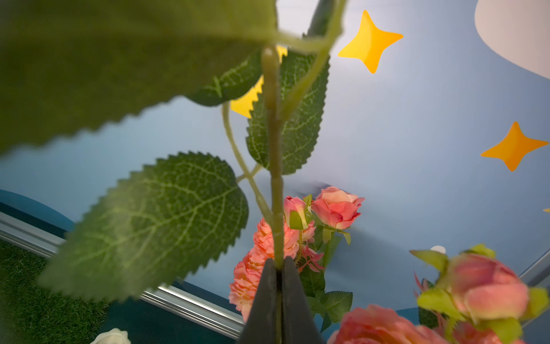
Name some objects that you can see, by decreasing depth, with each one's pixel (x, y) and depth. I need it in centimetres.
1. pink artificial flower: [337, 208]; 24.9 cm
2. pink artificial flower: [312, 258]; 20.4 cm
3. pink artificial flower: [247, 273]; 20.3 cm
4. pink artificial flower: [291, 204]; 18.6 cm
5. pink artificial flower: [480, 287]; 7.3 cm

